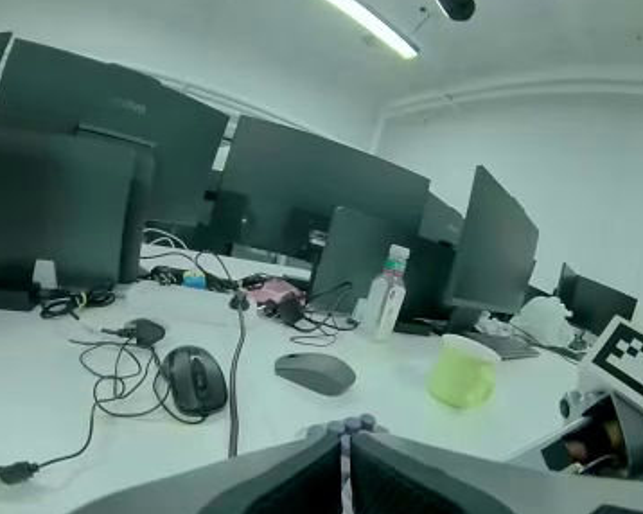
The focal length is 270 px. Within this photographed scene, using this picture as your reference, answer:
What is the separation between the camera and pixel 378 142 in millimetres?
3656

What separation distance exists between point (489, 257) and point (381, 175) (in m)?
0.40

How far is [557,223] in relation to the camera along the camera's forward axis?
1873 mm

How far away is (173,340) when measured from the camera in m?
0.34

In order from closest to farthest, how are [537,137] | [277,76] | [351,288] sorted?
1. [351,288]
2. [537,137]
3. [277,76]

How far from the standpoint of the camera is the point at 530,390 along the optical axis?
0.44m

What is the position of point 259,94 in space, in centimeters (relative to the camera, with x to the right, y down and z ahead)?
(-69.5, -182.2, 287.8)

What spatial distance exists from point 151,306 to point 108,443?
0.932ft

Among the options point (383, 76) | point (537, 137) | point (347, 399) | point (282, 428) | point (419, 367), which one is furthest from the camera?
point (383, 76)

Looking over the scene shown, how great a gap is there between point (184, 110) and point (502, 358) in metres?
1.03

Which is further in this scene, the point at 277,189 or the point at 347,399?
the point at 277,189

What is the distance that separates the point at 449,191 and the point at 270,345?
298.1cm

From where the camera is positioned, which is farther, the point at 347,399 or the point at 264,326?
the point at 264,326

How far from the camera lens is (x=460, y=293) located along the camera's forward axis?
1.824 ft

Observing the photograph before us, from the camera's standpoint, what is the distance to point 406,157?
3428mm

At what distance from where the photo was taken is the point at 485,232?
23.12 inches

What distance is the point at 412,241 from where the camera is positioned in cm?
68.7

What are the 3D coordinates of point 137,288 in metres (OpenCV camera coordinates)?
(-0.318, 0.044, 0.423)

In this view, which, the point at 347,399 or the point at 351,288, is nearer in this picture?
the point at 347,399

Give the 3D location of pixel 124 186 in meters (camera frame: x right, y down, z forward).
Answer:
(-0.310, -0.121, 0.387)

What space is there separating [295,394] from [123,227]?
38.0cm

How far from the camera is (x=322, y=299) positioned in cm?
59.9

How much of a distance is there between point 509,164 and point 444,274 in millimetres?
2356
